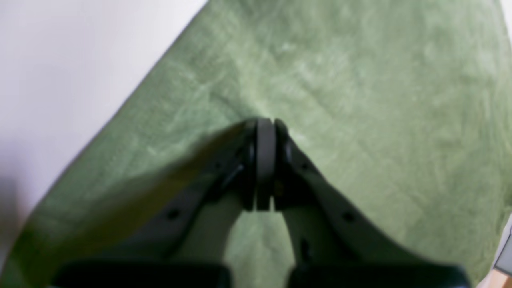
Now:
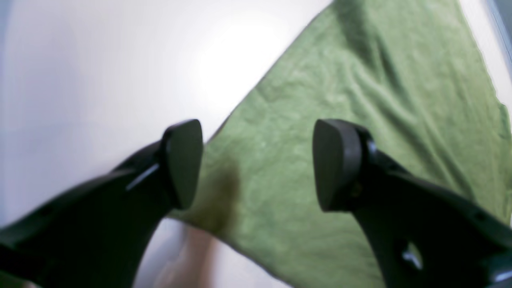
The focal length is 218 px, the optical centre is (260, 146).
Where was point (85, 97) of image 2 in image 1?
out of view
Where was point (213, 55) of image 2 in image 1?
out of view
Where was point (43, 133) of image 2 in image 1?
out of view
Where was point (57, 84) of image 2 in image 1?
out of view
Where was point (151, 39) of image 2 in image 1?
out of view
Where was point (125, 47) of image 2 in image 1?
out of view
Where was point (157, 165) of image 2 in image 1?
on the gripper
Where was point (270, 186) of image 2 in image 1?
hidden
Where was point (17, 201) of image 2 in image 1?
out of view
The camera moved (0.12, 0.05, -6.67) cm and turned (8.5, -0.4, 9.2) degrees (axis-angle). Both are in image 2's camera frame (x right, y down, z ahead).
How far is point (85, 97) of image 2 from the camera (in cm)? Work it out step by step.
In image 1: out of view, so can't triangulate
Depth by eye ≈ 13.4 cm
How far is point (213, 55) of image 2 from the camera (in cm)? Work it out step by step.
In image 1: out of view, so can't triangulate
Depth by eye ≈ 16.8 cm
